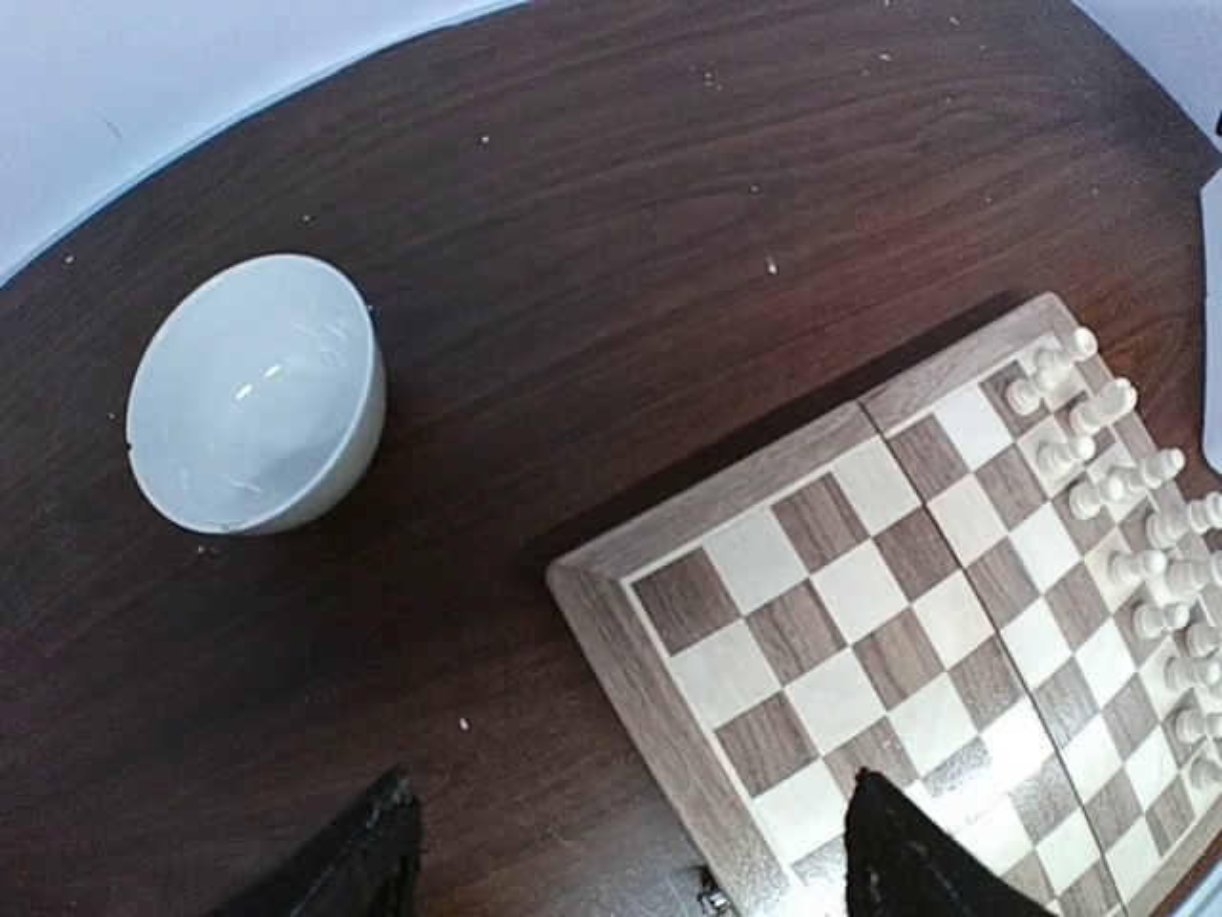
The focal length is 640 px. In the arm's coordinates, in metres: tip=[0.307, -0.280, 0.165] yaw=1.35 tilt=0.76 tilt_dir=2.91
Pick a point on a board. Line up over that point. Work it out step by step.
Board: at (860, 633)
Going straight down, the gripper lands at: (631, 745)
Gap right in the image: about 0.087 m
Gap up in the image: about 0.039 m
Image right, in the arm's axes = (cos(yaw), sin(yaw)) = (cos(1.35), sin(1.35)) = (0.219, 0.976)
Image up, in the arm's axes = (-sin(yaw), cos(yaw)) = (-0.976, 0.219)
Move = gap right * image right + gap up * image up = 0.087 * (0.219, 0.976) + 0.039 * (-0.976, 0.219) = (-0.019, 0.093) m
Target = tip + move = (0.307, -0.280) + (-0.019, 0.093) = (0.288, -0.187) m
Length of the move = sqrt((-0.019)^2 + 0.093^2) = 0.095 m
Lined up already (within 0.02 m)? 0.095 >= 0.02, so no
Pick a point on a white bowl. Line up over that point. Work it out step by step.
White bowl: at (258, 409)
Going straight down, the gripper lands at: (631, 745)
Gap right in the image: about -0.170 m
Gap up in the image: about 0.132 m
Image right, in the arm's axes = (cos(yaw), sin(yaw)) = (cos(1.35), sin(1.35)) = (0.219, 0.976)
Image up, in the arm's axes = (-sin(yaw), cos(yaw)) = (-0.976, 0.219)
Move = gap right * image right + gap up * image up = -0.170 * (0.219, 0.976) + 0.132 * (-0.976, 0.219) = (-0.166, -0.137) m
Target = tip + move = (0.307, -0.280) + (-0.166, -0.137) = (0.141, -0.417) m
Length of the move = sqrt((-0.166)^2 + (-0.137)^2) = 0.215 m
Lined up already (within 0.02 m)? 0.215 >= 0.02, so no
